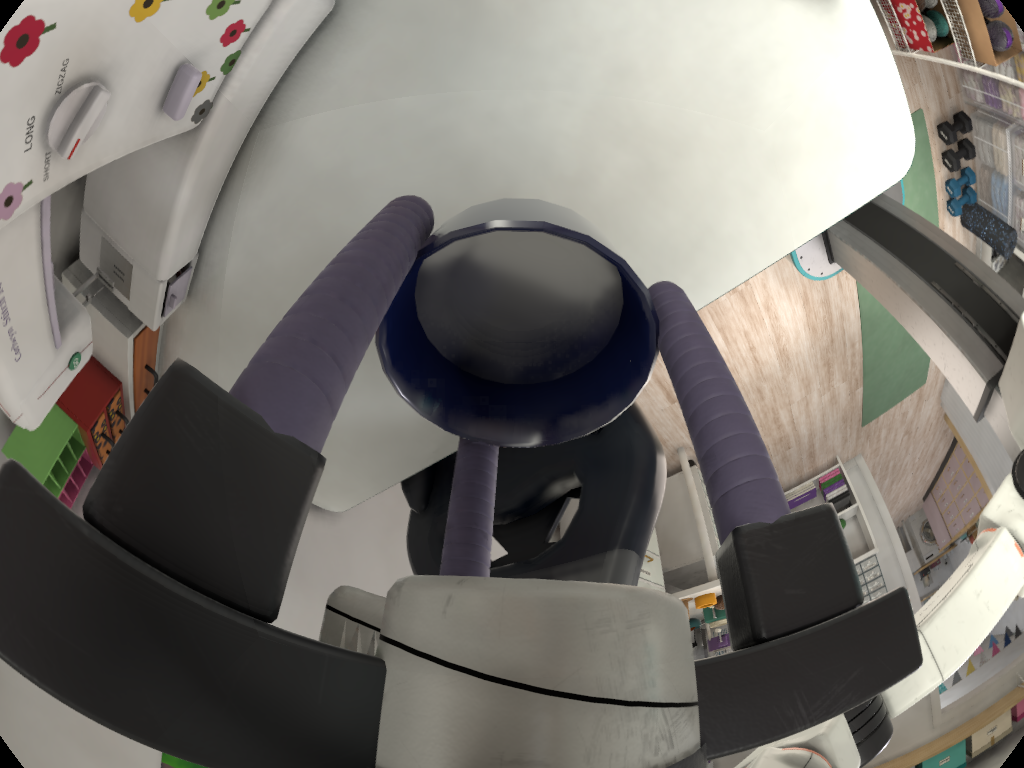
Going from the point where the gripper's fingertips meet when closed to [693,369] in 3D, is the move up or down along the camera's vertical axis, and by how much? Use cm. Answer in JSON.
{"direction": "down", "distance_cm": 2.4}

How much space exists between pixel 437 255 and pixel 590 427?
85mm

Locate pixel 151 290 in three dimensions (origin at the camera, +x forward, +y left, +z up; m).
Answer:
(0.259, 0.386, 0.100)

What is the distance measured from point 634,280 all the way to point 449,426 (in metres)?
0.087

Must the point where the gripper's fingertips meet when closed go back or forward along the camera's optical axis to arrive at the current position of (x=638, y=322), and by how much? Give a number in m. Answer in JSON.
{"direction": "back", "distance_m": 0.018}

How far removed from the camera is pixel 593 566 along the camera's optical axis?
1.211 ft

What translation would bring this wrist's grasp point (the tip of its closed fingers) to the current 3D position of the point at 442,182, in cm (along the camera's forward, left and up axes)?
(14.3, 6.2, 14.3)

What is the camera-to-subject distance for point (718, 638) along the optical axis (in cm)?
136.8

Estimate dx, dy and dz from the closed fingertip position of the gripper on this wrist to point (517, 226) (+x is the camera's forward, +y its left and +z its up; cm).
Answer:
(-5.2, 0.2, 1.1)

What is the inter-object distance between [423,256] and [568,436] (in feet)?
0.284

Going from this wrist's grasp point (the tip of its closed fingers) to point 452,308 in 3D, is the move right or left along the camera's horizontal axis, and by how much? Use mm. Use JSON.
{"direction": "left", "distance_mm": 27}

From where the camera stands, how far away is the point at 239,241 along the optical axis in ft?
1.011

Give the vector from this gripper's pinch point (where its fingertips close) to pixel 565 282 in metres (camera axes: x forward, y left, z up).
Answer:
(0.000, -0.017, 0.011)

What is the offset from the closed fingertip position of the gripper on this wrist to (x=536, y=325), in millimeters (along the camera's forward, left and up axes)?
(15, -7, -3)

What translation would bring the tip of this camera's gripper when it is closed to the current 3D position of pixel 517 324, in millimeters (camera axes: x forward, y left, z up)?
(15, 1, -3)

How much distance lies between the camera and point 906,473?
215.7cm

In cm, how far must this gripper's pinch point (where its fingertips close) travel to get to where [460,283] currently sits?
2.6

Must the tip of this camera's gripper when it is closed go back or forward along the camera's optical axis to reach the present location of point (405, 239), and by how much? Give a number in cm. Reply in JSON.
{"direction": "back", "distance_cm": 5.4}

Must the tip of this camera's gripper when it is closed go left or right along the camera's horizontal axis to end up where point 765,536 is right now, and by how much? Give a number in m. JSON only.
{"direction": "right", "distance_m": 0.044}

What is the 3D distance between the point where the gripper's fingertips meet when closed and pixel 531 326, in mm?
16
